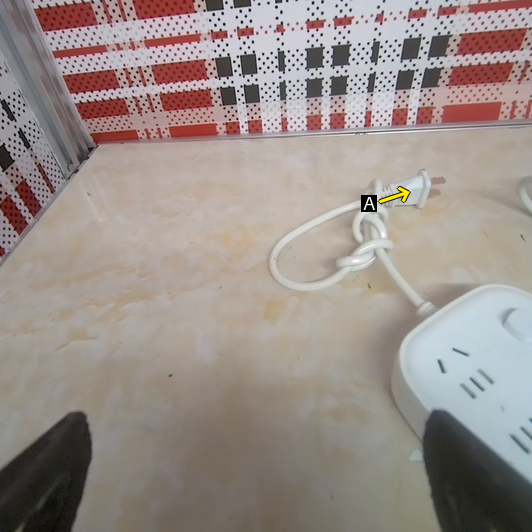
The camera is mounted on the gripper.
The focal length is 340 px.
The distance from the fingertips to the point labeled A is 24.5cm.
